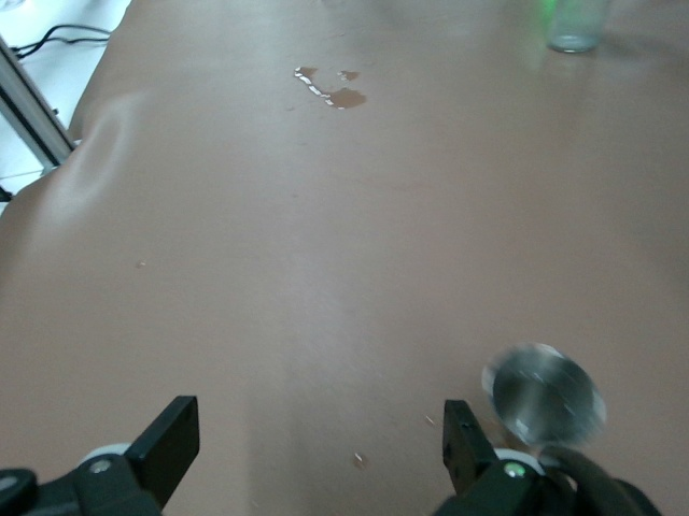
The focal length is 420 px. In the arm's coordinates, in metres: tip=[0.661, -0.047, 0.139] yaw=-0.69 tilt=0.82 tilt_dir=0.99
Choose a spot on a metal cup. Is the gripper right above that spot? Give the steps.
Metal cup: pixel (545, 392)
Going straight down, the gripper lands at: (360, 500)
Gap right in the image ≈ 0.108 m
Gap up in the image ≈ 0.029 m
Image right, in the arm's axes = (cos(yaw), sin(yaw)) = (cos(-0.69), sin(-0.69)) = (0.771, -0.637)
Image up, in the arm's axes = (-sin(yaw), cos(yaw)) = (0.637, 0.771)
Move = gap right × image right + gap up × image up = 0.108 × (0.771, -0.637) + 0.029 × (0.637, 0.771) = (0.102, -0.046) m
Goal = tip + move = (0.661, -0.047) + (0.102, -0.046) = (0.763, -0.093) m
Length of the move = √(0.102² + (-0.046)²) = 0.112 m
Lined up (within 0.02 m)? 0.112 ≥ 0.02, so no
